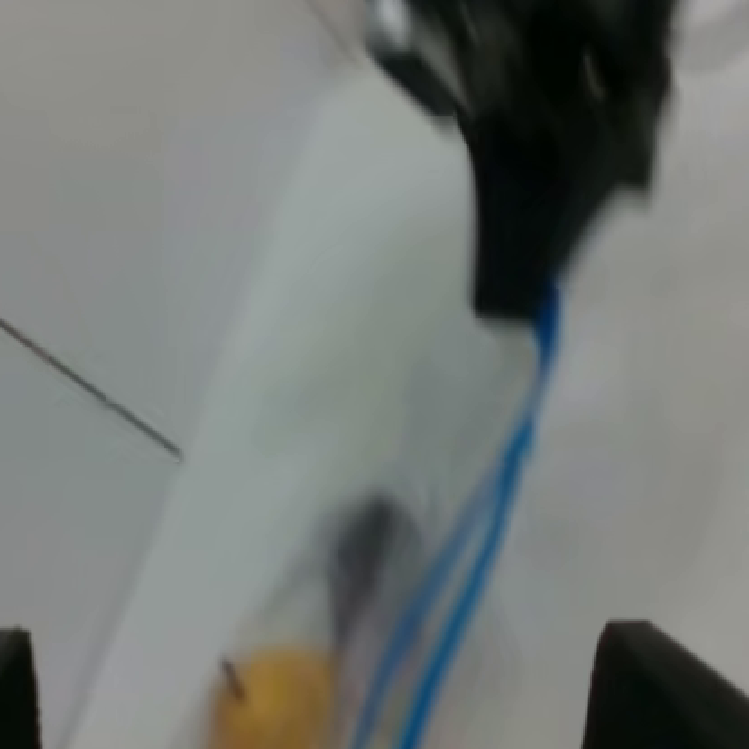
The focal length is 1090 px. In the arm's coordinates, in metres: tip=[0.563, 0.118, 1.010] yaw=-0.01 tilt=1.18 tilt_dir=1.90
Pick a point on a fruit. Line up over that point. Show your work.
Fruit: pixel (273, 702)
Spot straight below the gripper: right of the picture
Gap right in the picture ≈ -0.202 m
Gap up in the picture ≈ 0.140 m
Picture right, in the arm's axes = (cos(yaw), sin(yaw)) = (cos(-0.01), sin(-0.01)) = (1.000, -0.010)
Picture up, in the arm's axes = (-sin(yaw), cos(yaw)) = (0.010, 1.000)
Move = gap right × picture right + gap up × picture up = -0.202 × (1.000, -0.010) + 0.140 × (0.010, 1.000) = (-0.201, 0.142) m
Goal = tip + move = (0.563, 0.118) + (-0.201, 0.142) = (0.362, 0.260) m
Distance to move = √((-0.201)² + 0.142²) = 0.246 m
Lined up before the move (within 0.02 m)? 0.246 ≥ 0.02, so no
